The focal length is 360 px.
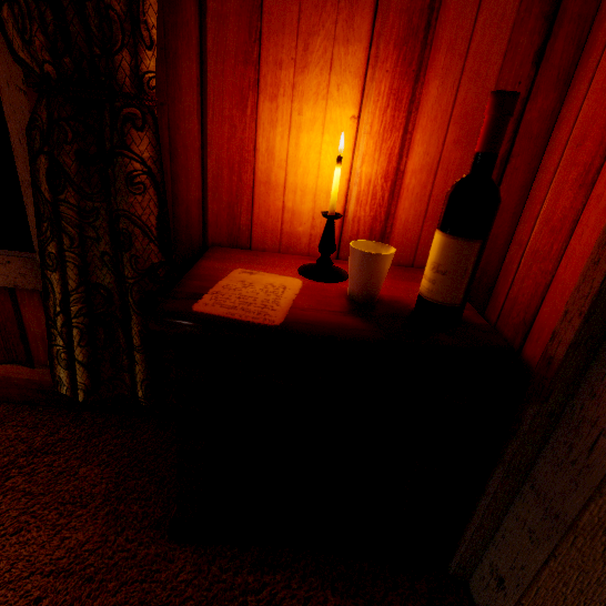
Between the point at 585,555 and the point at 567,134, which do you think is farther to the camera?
the point at 567,134

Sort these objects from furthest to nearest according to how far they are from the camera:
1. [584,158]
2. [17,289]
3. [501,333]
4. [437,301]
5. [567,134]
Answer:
[17,289], [501,333], [567,134], [584,158], [437,301]

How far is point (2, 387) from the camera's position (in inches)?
58.7

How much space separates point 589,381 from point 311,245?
2.66ft

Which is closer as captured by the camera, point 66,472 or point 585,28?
point 585,28

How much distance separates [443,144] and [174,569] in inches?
58.8

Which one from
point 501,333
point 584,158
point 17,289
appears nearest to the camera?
point 584,158

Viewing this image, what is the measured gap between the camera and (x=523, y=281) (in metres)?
1.11

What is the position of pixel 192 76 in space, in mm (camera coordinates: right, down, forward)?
(-316, -646, 1008)

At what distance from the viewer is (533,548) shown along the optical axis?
0.86m

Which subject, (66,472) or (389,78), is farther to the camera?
(66,472)

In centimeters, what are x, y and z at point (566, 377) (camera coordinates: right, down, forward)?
(57, 16, 78)

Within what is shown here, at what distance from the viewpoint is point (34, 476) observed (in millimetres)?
1236

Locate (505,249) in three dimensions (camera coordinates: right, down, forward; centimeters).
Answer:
(67, -18, 121)

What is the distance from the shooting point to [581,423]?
2.52ft

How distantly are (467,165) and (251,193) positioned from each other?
671 millimetres

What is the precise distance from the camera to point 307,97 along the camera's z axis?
1.03 m

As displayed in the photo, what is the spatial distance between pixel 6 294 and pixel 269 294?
112 centimetres

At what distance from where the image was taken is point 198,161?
110 centimetres

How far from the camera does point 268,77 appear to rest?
1008mm

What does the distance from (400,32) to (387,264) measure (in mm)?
638

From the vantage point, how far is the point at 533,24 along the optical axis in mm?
957

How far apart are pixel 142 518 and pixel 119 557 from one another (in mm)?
124
